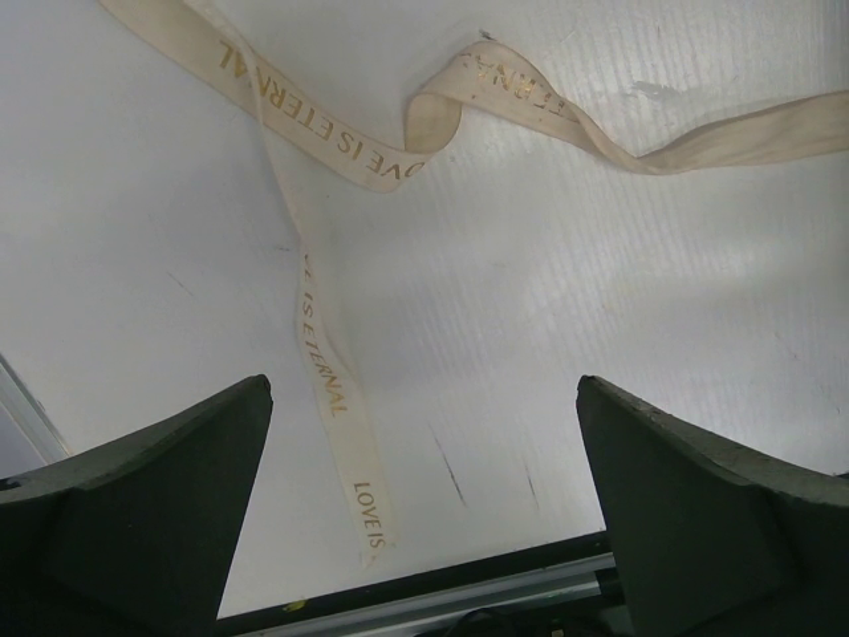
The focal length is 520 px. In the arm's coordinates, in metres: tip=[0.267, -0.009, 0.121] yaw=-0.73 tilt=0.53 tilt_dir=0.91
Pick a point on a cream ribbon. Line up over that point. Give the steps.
Cream ribbon: at (487, 76)
Going straight down, the gripper lands at: (431, 283)
Error right in the picture ≈ 0.023 m
Error up in the picture ≈ 0.091 m
Picture right, in the arm's axes = (cos(yaw), sin(yaw)) = (cos(-0.73), sin(-0.73)) = (0.745, -0.667)
Picture up, in the arm's axes = (-sin(yaw), cos(yaw)) = (0.667, 0.745)
Move = error right * picture right + error up * picture up = 0.023 * (0.745, -0.667) + 0.091 * (0.667, 0.745) = (0.078, 0.052) m
Goal = tip + move = (0.267, -0.009) + (0.078, 0.052) = (0.345, 0.043) m
Length of the move = sqrt(0.078^2 + 0.052^2) = 0.094 m
Lined up to begin with (within 0.02 m)? 0.094 >= 0.02, so no
